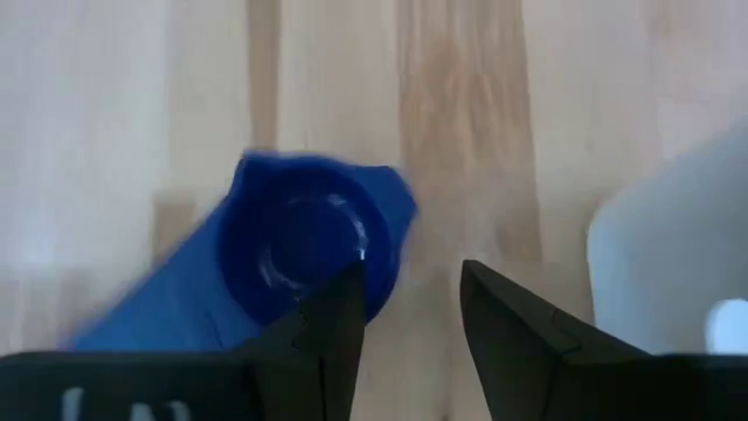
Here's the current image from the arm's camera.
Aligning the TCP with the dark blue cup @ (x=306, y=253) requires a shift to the left.
